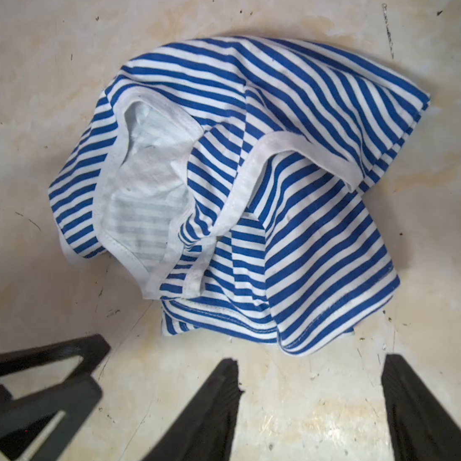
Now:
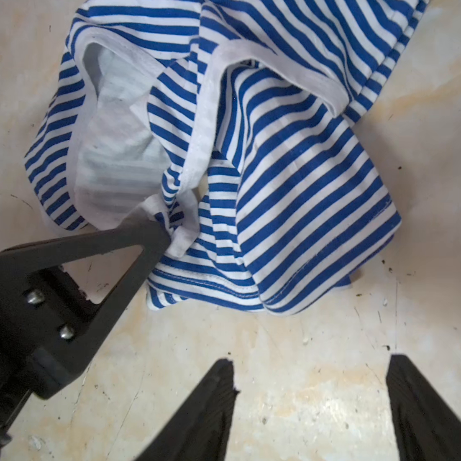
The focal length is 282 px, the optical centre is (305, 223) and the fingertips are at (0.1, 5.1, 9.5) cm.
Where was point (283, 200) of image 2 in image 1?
[307, 263]
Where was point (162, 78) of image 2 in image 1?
[202, 141]
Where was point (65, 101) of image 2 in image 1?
[97, 141]
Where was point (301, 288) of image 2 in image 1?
[315, 334]
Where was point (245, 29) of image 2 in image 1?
[283, 116]
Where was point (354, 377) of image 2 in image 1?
[355, 410]
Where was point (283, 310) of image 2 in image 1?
[298, 353]
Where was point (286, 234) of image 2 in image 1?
[307, 291]
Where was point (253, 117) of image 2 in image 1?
[287, 193]
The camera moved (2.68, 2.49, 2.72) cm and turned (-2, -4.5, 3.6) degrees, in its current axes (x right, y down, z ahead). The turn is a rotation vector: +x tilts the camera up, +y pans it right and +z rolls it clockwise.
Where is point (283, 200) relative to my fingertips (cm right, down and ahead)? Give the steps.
Match in image 1: (307, 263)
Lens distortion: small, but non-square pixels can throw off triangulation
Depth ≈ 13.9 cm
Right of the camera = (x - centre x) × depth / focal length = (283 - 305) × 13.9 / 282 = -1.1 cm
Down from the camera = (y - centre y) × depth / focal length = (200 - 223) × 13.9 / 282 = -1.1 cm
Offset = (right, down, depth) - fingertips = (-1.1, -1.1, 13.9) - (0.1, 5.1, 9.5) = (-1.2, -6.2, 4.4) cm
Is that point where the fingertips would close? no
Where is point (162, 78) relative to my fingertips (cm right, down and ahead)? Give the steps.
Match in image 1: (202, 141)
Lens distortion: small
Corrected for the turn = (202, 141) rotated by (2, 4.5, -3.6) degrees = (220, 138)
Parallax in y = 138 - 78 = 60 px
Pixels from centre = 138 - 223 = -85 px
Depth = (focal length × move down - pixels from centre × move ahead) / parallax = (282 × 2.49 - (-85) × 2.72) / 60 = (702.18 - (-231.2)) / 60 = 933.38 / 60 = 15.6 cm
Right of the camera ≈ -8.0 cm
Down from the camera ≈ -7.5 cm
Offset = (right, down, depth) - fingertips = (-8.0, -7.5, 15.6) - (0.1, 5.1, 9.5) = (-8.1, -12.6, 6.1) cm
Is that point where the fingertips would close? no
